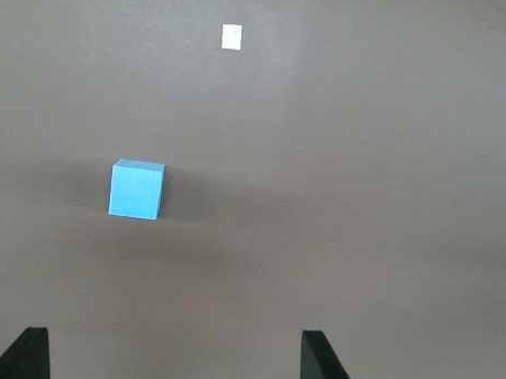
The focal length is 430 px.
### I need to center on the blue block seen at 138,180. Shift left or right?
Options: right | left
left

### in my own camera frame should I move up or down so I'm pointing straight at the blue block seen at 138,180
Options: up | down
up

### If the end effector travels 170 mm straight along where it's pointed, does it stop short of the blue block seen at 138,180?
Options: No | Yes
Yes

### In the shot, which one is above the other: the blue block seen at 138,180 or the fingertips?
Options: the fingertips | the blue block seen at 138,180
the blue block seen at 138,180

